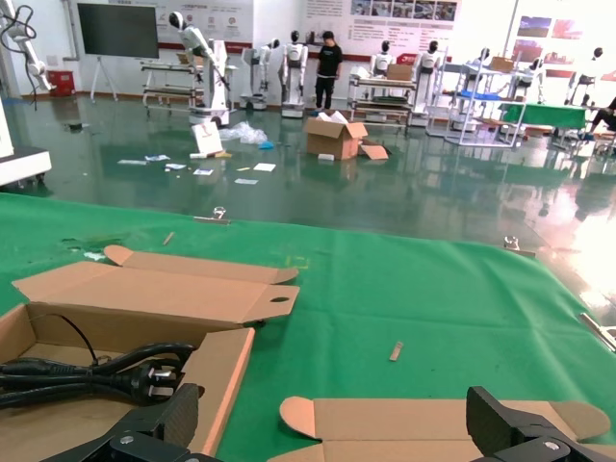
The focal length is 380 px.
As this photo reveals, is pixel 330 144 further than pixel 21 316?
Yes

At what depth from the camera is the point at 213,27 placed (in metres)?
5.307

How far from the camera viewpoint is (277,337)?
453 millimetres

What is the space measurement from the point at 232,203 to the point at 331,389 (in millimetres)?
2666

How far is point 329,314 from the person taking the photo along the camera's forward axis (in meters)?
0.501

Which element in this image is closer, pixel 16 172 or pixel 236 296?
pixel 236 296

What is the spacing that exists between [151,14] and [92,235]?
579.9 cm

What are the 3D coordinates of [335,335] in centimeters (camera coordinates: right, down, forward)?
(3.1, 12.5, 46.3)

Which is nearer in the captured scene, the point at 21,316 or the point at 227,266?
the point at 21,316

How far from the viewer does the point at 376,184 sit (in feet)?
11.558

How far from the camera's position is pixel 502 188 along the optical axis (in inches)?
142.18

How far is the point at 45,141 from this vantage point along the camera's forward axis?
3.930 meters

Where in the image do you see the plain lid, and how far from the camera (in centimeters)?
[433, 419], 35.3 centimeters

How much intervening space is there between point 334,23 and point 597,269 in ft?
15.366

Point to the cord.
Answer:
(96, 375)

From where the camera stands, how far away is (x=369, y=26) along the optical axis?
534.9cm

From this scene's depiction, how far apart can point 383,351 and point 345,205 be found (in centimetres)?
263.6

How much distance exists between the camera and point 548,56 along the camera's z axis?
4948 mm

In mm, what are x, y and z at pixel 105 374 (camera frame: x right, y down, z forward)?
(-190, 131, 347)
